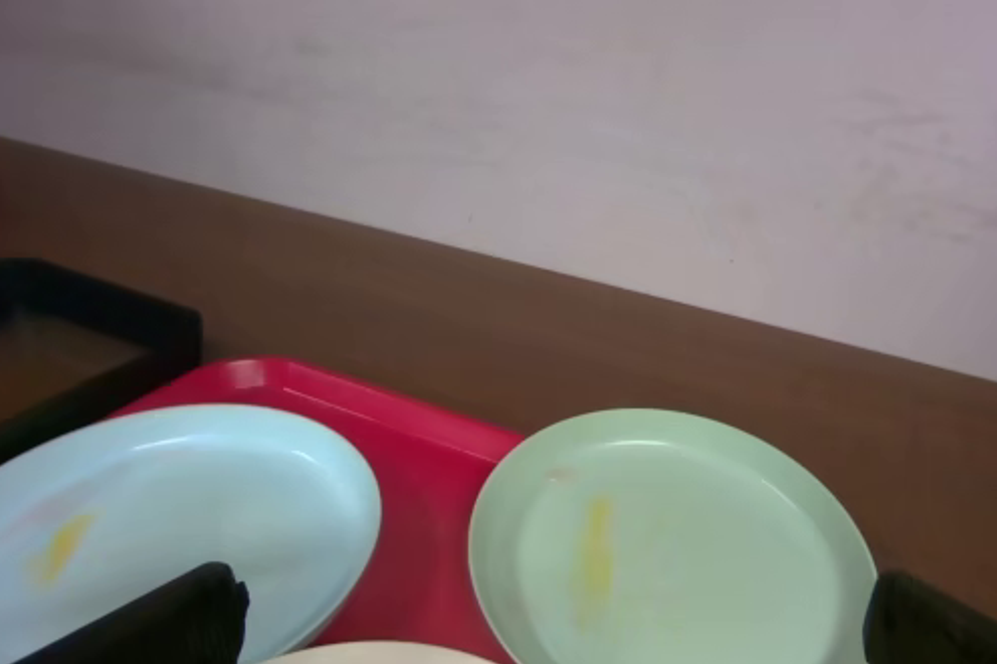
1. Tell me the distance between the camera and the blue plate at pixel 135,512. Measure in metres. Round it.
0.30 m
2. How much lateral travel brings the tool tip in line with the green plate at pixel 696,554, in metres? Round it.
0.07 m right
3. to reach the blue plate at pixel 135,512 do the jaws go right? (yes/no)
No
4. Guess how far the green plate at pixel 696,554 is from the lens. Measure in metres. Round it.
0.32 m
